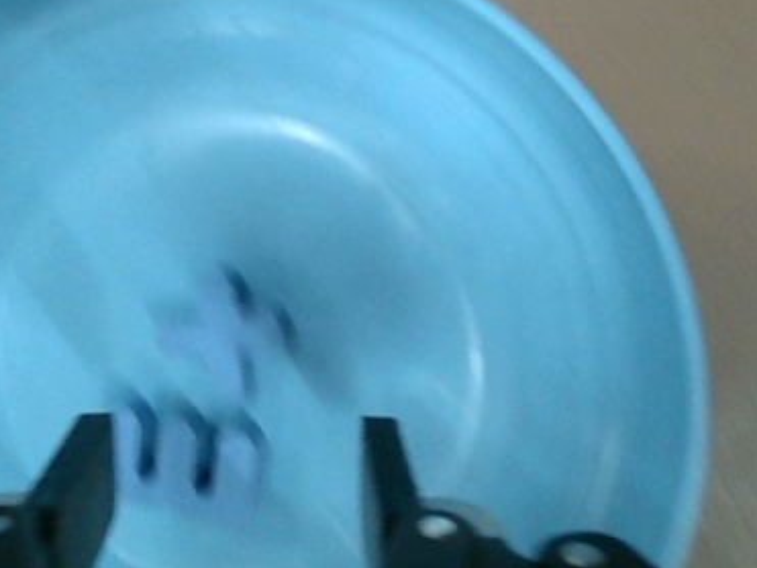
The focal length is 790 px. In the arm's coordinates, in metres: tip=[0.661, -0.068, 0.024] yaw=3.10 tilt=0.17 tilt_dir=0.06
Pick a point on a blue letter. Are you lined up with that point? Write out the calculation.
Blue letter: at (227, 358)
Where the gripper would land: (255, 443)
Offset right in the picture ≈ -0.006 m
Offset up in the picture ≈ 0.020 m
Picture right, in the arm's axes = (cos(yaw), sin(yaw)) = (cos(3.10), sin(3.10)) = (-0.999, 0.042)
Picture up, in the arm's axes = (-sin(yaw), cos(yaw)) = (-0.042, -0.999)
Move = offset right × picture right + offset up × picture up = -0.006 × (-0.999, 0.042) + 0.020 × (-0.042, -0.999) = (0.005, -0.020) m
Goal = tip + move = (0.661, -0.068) + (0.005, -0.020) = (0.666, -0.088) m
Distance to move = √(0.005² + (-0.020)²) = 0.021 m
Lined up (within 0.02 m)? 0.021 ≥ 0.02, so no
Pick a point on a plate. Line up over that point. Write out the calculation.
Plate: at (523, 158)
Where the gripper would land: (255, 443)
Offset right in the picture ≈ 0.058 m
Offset up in the picture ≈ 0.066 m
Picture right, in the arm's axes = (cos(yaw), sin(yaw)) = (cos(3.10), sin(3.10)) = (-0.999, 0.042)
Picture up, in the arm's axes = (-sin(yaw), cos(yaw)) = (-0.042, -0.999)
Move = offset right × picture right + offset up × picture up = 0.058 × (-0.999, 0.042) + 0.066 × (-0.042, -0.999) = (-0.061, -0.063) m
Goal = tip + move = (0.661, -0.068) + (-0.061, -0.063) = (0.600, -0.131) m
Distance to move = √((-0.061)² + (-0.063)²) = 0.088 m
Lined up before moving (within 0.02 m)? 0.088 ≥ 0.02, so no
